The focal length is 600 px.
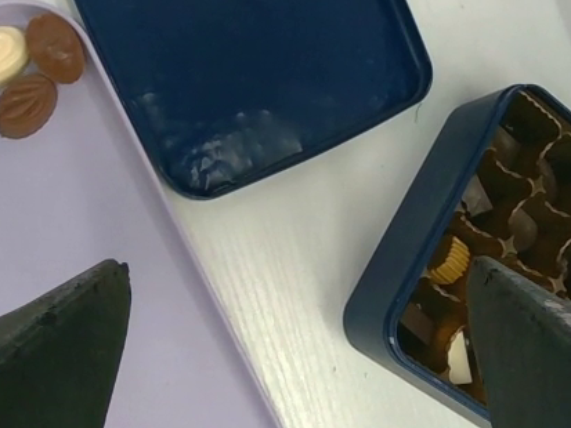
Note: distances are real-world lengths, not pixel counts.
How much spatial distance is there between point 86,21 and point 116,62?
2.6cm

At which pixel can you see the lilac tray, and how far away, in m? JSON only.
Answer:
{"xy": [54, 221], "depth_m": 0.308}

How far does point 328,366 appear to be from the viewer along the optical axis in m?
0.354

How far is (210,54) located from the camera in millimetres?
341

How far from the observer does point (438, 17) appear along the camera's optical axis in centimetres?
39.5

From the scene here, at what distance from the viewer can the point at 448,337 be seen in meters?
0.345

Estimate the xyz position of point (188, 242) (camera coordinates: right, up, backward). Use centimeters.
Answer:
(-5.1, -1.5, -32.0)

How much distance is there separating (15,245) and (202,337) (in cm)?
10.7

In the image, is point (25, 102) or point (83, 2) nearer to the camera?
point (25, 102)

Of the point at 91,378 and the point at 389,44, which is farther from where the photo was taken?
the point at 389,44

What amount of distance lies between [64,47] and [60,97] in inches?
1.06

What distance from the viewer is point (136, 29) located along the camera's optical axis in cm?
32.8

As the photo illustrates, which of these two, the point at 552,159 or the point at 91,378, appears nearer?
the point at 91,378

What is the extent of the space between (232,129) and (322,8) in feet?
0.320

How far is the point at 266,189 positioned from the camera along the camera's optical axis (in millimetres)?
349

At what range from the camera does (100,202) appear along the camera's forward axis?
316 mm

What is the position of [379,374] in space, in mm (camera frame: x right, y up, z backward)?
(57, -98, -365)

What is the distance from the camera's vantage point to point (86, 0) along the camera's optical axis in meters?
0.320
